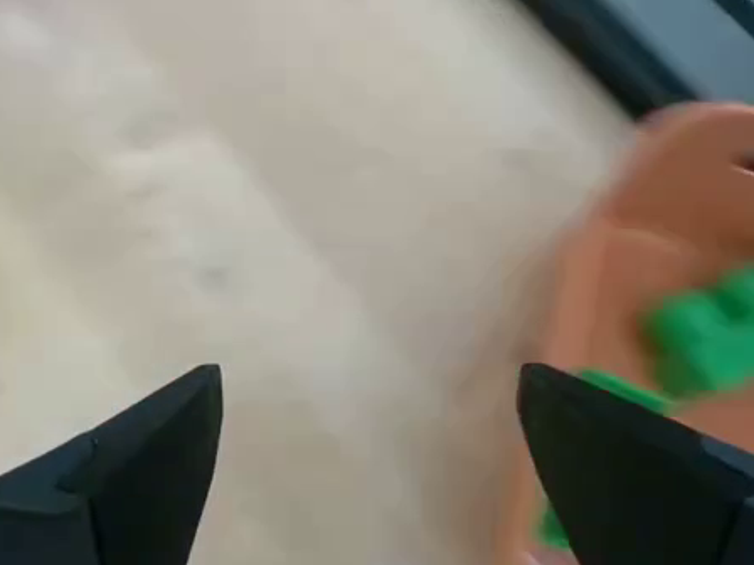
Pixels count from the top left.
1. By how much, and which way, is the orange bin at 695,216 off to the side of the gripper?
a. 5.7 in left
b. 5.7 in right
b.
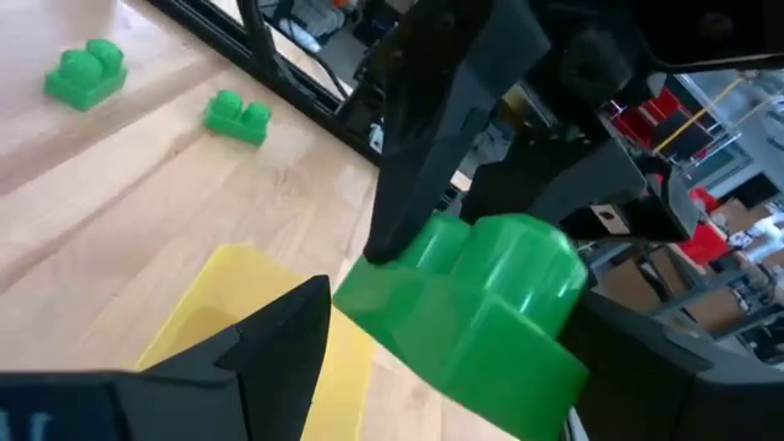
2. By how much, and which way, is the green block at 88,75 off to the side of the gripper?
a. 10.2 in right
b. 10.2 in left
b.
